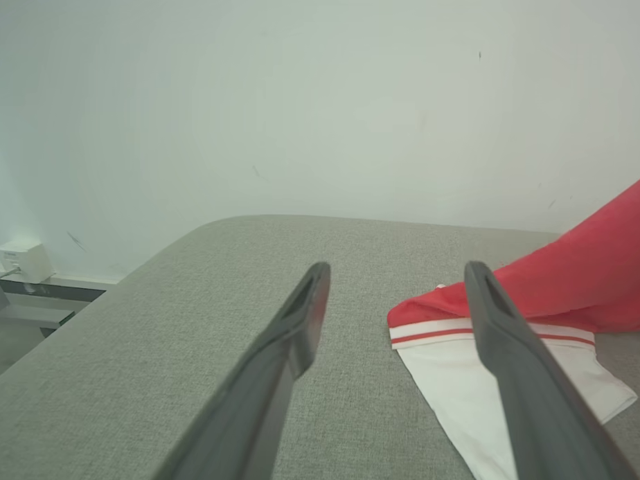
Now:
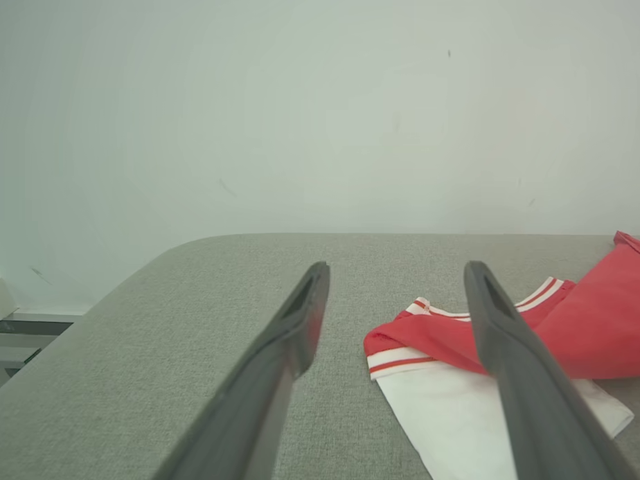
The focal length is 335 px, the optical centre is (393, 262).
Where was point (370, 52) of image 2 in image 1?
[404, 47]
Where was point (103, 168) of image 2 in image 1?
[145, 145]
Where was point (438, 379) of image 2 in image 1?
[454, 350]
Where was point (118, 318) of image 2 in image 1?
[160, 279]
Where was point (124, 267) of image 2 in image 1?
[157, 241]
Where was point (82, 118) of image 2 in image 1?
[128, 97]
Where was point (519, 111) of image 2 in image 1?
[547, 112]
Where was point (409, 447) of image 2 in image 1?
[425, 406]
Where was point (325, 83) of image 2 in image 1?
[360, 75]
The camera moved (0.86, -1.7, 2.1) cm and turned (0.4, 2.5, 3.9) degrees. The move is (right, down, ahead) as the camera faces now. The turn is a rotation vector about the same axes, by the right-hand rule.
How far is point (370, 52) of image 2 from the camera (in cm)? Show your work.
In image 1: (404, 47)
Lens distortion: small
With the camera's turn undone = (404, 47) rotated by (-0.4, -2.5, -3.9) degrees = (375, 50)
Disparity in x = 375 − 370 = 5 px, too small to triangulate
Estimated depth ≈ 53.4 cm
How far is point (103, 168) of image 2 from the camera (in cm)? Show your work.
In image 1: (145, 145)
Lens distortion: too large to triangulate
Estimated depth ≈ 59.4 cm
